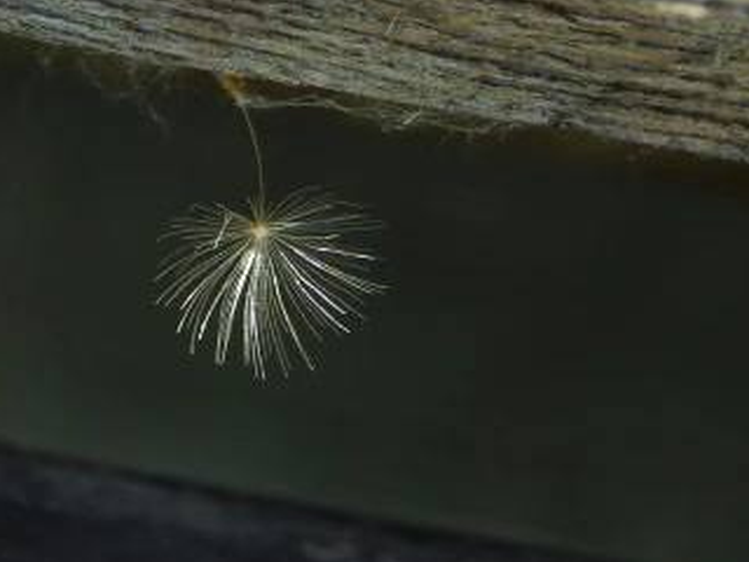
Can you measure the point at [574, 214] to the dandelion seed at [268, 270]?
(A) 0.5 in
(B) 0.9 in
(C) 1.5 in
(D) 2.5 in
B

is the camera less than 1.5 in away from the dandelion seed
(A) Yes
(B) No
B

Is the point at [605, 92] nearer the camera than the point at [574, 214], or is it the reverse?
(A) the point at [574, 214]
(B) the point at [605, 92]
B

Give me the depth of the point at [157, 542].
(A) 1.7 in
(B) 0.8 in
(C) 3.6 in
C

